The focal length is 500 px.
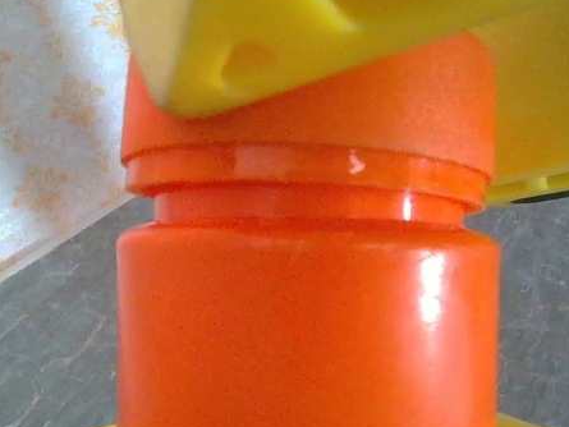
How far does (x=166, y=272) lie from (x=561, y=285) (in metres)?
0.413

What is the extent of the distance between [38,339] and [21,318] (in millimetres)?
33

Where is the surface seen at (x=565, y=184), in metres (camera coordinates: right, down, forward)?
(0.050, -0.005, 0.089)

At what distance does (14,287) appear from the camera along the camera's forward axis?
1.489 feet

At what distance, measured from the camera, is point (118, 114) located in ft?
1.803

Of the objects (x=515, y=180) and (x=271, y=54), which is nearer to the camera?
(x=271, y=54)

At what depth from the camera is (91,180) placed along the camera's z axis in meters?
0.549

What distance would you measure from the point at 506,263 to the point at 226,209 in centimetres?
41.0

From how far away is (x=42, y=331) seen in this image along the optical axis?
1.337 feet

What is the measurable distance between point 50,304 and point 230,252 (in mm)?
433

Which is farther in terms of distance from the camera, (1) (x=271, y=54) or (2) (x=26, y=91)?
(2) (x=26, y=91)

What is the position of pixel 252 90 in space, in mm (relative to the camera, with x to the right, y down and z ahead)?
(-3, -11, 48)

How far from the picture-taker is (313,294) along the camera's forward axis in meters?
0.050

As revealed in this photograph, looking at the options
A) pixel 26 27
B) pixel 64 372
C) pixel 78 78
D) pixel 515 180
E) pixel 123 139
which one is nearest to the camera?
pixel 123 139

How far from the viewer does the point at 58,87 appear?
491 mm

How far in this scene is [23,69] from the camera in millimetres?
463

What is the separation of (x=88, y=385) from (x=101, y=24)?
341mm

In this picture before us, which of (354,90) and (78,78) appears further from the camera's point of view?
(78,78)

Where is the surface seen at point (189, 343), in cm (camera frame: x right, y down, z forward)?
(-1.0, 1.4, 5.3)

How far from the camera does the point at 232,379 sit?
5.1 centimetres

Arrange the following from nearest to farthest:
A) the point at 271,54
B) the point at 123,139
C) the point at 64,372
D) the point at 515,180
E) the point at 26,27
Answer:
1. the point at 271,54
2. the point at 123,139
3. the point at 515,180
4. the point at 64,372
5. the point at 26,27

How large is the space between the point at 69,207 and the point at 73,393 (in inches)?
9.33

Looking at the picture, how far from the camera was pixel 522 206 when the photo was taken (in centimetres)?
47.1
